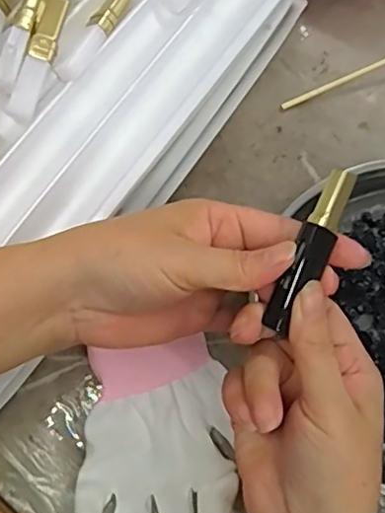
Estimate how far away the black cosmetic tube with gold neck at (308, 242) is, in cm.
27.3
